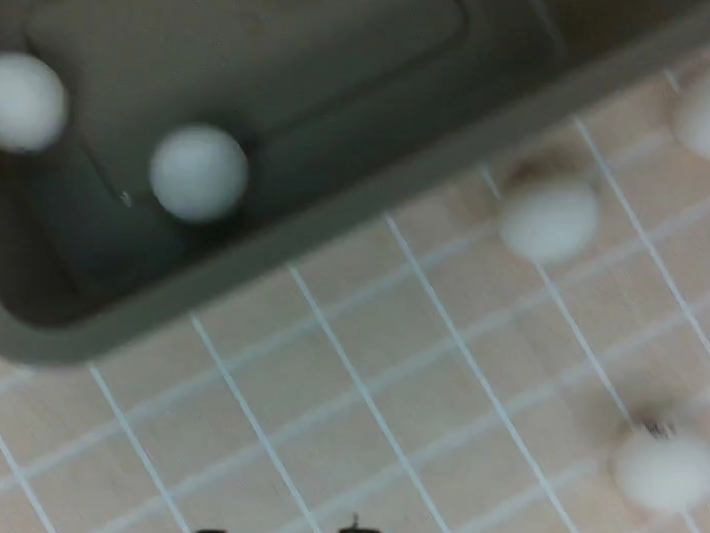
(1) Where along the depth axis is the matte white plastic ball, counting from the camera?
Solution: 369 millimetres
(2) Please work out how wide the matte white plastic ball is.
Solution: 41 millimetres
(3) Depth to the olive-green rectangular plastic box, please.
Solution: 293 millimetres
